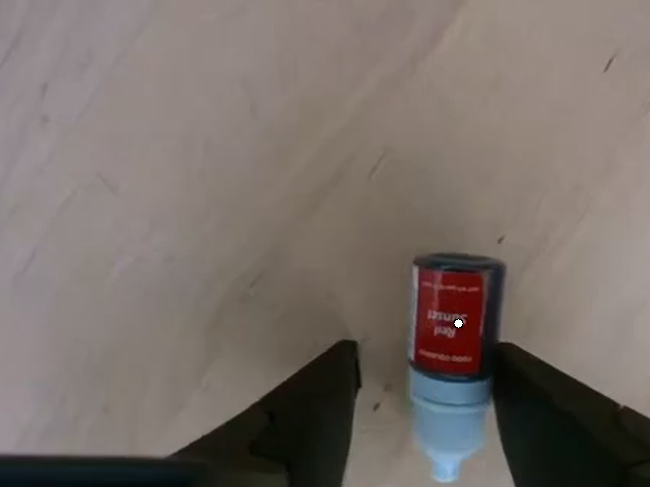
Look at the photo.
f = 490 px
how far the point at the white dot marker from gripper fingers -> About 2.7 cm
